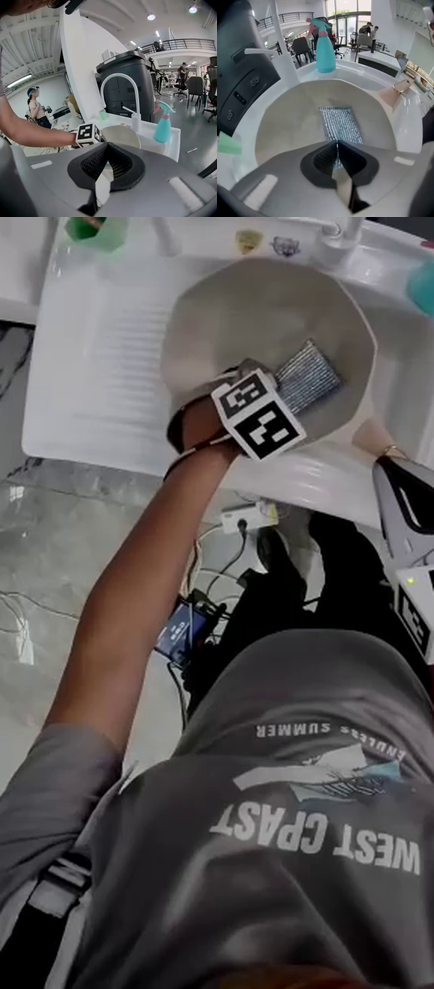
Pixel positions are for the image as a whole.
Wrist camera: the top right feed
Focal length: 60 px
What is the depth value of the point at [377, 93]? Approx. 0.121 m.
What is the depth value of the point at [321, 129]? Approx. 0.204 m.
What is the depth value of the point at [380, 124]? Approx. 0.106 m.
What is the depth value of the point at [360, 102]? Approx. 0.147 m.
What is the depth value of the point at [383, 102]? Approx. 0.106 m.
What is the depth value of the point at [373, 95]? Approx. 0.120 m.
